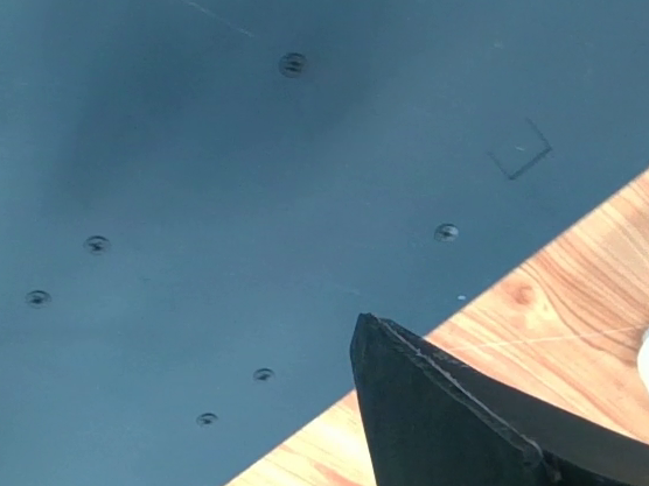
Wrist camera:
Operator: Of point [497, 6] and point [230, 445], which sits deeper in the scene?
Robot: point [230, 445]
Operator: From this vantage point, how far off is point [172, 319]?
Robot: 21.3 cm
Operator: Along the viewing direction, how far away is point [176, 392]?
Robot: 22.7 cm
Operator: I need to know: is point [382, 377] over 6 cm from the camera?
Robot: yes
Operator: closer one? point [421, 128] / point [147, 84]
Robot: point [147, 84]
